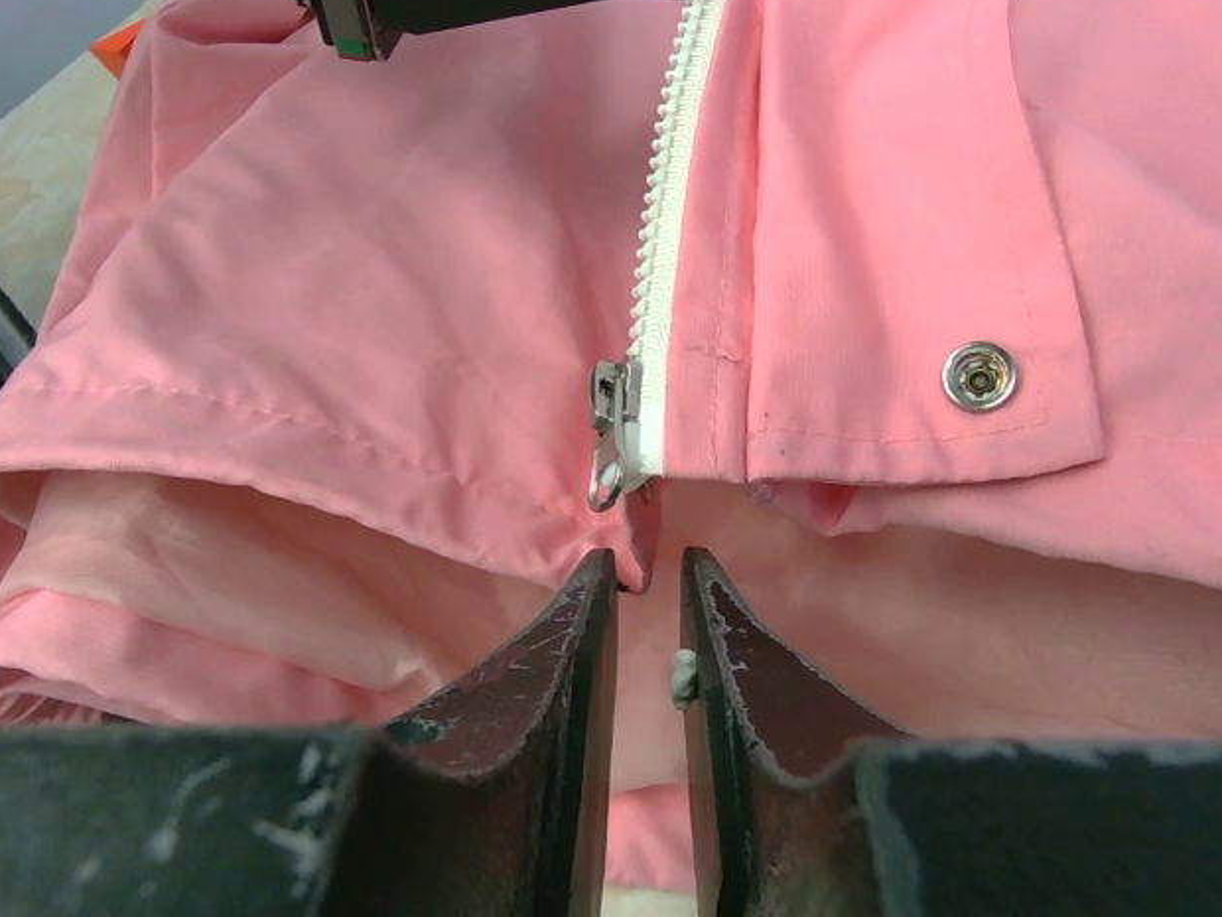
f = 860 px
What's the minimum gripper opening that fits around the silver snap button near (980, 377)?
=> 1.0 centimetres
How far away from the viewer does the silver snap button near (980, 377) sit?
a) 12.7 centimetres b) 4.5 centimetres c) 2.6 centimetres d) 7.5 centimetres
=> a
